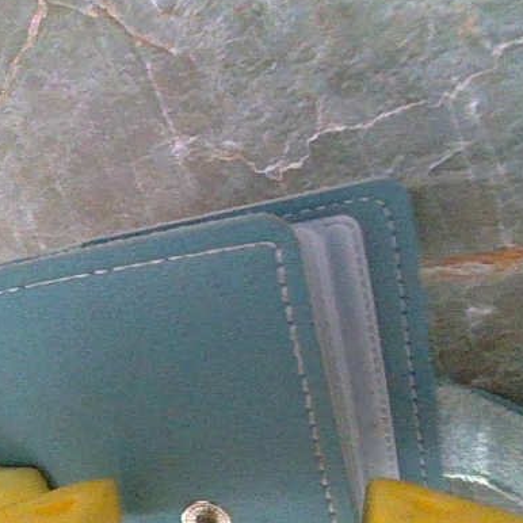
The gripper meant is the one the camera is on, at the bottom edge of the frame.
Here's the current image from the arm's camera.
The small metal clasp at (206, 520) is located 0.7 centimetres from the end effector's fingertips.
